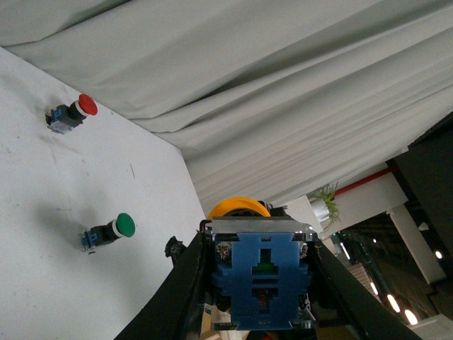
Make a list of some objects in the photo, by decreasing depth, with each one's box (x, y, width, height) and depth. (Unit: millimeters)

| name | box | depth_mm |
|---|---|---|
| grey curtain | [0, 0, 453, 211] | 838 |
| green push button switch | [116, 213, 19, 24] | 416 |

